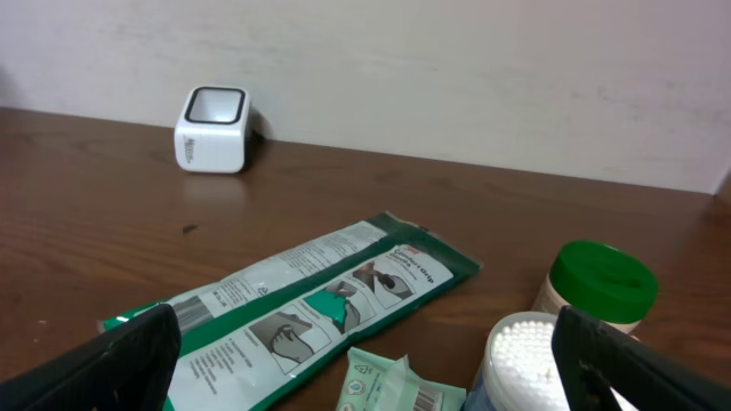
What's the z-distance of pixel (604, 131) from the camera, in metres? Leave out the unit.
0.568
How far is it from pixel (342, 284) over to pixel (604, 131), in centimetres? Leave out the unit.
50.2
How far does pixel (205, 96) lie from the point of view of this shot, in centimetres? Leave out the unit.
52.0
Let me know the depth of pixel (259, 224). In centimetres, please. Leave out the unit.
41.3
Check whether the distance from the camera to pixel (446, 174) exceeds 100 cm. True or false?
false
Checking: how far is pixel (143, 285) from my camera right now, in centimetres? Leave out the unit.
31.9
